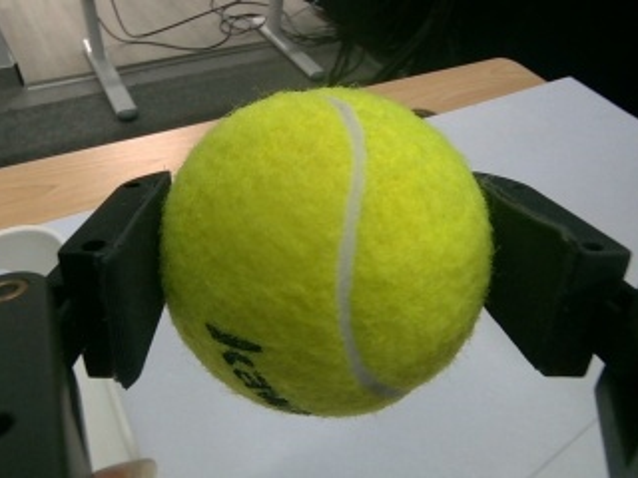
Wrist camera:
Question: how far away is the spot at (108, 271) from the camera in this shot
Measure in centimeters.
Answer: The camera is 6.7 cm from the spot at (108, 271).

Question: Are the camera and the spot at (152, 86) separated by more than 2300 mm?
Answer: No

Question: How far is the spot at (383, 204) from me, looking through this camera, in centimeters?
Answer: Approximately 6.0 cm.

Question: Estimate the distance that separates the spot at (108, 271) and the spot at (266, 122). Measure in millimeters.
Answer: They're about 35 mm apart.

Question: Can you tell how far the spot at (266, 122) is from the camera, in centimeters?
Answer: Depth: 6.6 cm.

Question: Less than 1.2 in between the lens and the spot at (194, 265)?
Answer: No

